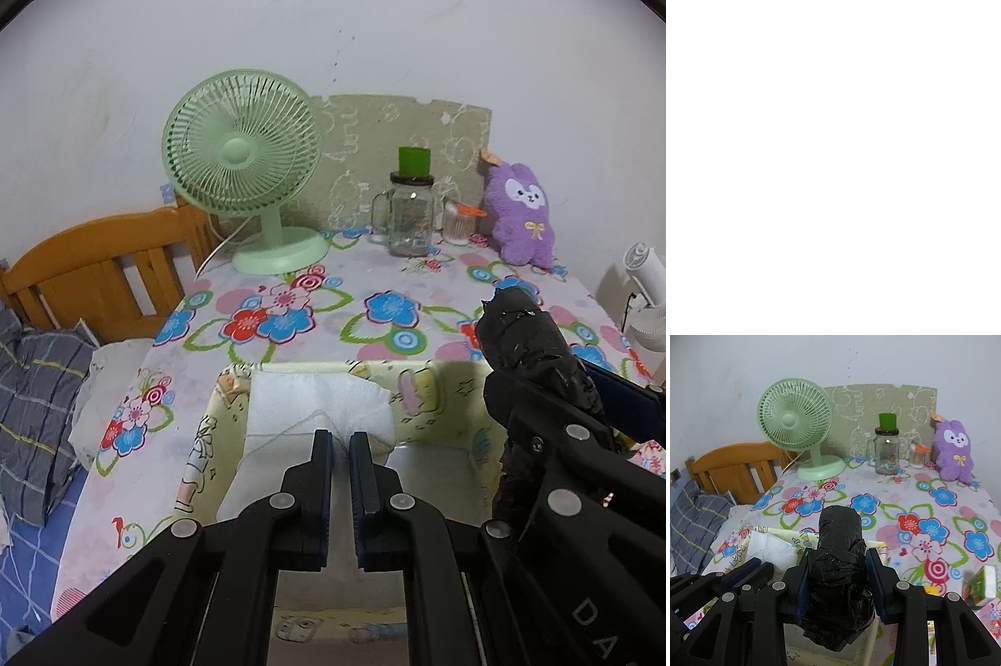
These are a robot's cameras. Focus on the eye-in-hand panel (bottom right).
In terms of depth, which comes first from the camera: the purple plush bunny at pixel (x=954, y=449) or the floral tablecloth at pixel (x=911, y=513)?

the floral tablecloth

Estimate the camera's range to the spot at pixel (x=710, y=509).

30.9in

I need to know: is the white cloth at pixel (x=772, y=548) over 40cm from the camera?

no

